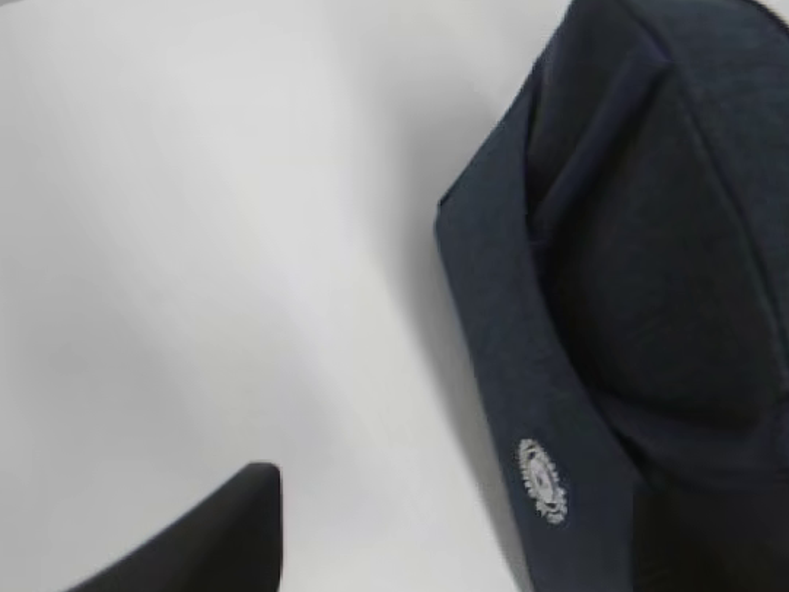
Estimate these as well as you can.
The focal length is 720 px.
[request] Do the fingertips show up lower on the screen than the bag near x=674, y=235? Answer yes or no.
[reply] Yes.
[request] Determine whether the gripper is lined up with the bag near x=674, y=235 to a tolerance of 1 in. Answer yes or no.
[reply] No.
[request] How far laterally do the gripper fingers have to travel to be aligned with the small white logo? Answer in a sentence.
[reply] The left/right displacement of the small white logo relative to the tool tip is 1.3 in to the right.
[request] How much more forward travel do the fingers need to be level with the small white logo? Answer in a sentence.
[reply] Counting only the direction the gripper points, the small white logo is ahead of the jaw tips by 5.8 in.
